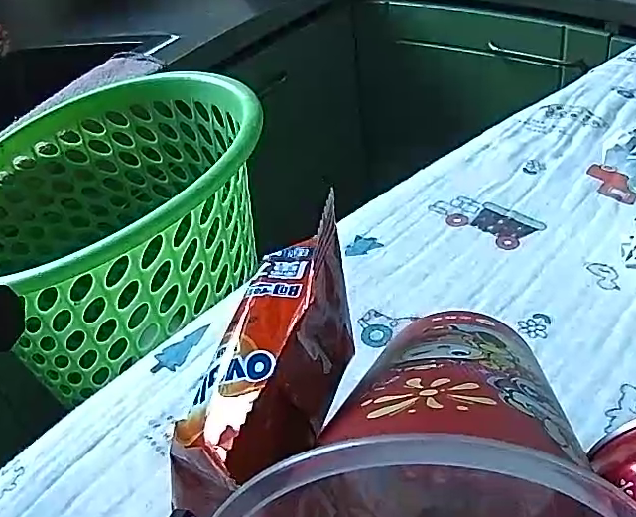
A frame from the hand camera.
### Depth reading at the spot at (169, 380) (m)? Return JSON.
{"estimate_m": 0.253}

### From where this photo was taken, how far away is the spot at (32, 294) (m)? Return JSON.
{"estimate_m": 0.328}

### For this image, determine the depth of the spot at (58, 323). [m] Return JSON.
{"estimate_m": 0.350}

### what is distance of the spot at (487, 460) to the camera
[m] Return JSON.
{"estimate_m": 0.079}

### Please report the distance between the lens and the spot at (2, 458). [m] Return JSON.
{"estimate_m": 0.528}

